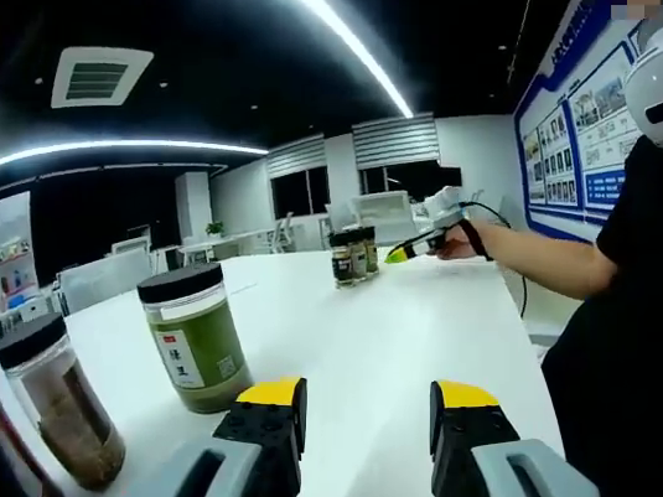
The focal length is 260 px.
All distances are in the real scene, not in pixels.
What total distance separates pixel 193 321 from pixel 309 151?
5.364m

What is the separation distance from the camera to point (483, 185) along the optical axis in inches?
144.11

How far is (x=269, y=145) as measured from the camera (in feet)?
17.053

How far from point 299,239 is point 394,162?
2.259m

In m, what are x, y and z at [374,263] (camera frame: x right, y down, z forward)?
(0.097, 0.033, 0.581)

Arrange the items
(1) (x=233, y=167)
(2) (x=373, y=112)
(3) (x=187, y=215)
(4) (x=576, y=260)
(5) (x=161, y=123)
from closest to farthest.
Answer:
(4) (x=576, y=260) → (5) (x=161, y=123) → (2) (x=373, y=112) → (3) (x=187, y=215) → (1) (x=233, y=167)

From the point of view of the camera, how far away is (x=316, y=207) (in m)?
5.253

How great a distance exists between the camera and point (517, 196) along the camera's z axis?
339.8cm

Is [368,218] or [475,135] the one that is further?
[475,135]

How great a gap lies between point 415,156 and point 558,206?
2.609 meters

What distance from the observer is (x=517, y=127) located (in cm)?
306.6

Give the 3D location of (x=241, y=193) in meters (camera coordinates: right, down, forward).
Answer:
(-2.191, -1.317, 5.962)

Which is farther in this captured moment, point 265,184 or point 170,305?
point 265,184

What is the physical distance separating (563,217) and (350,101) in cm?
336.6

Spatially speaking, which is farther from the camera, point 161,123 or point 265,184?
point 265,184

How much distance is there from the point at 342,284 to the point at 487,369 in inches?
13.63

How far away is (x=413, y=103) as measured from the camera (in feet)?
12.141

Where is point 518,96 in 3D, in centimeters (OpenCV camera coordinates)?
(263.4, -232.4, 261.7)

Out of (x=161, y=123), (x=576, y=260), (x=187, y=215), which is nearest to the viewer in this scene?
(x=576, y=260)

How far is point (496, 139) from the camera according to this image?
3.432m

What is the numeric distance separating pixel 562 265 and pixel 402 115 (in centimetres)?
463.1

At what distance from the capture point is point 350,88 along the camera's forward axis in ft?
10.598

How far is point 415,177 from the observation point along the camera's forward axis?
420.5 cm
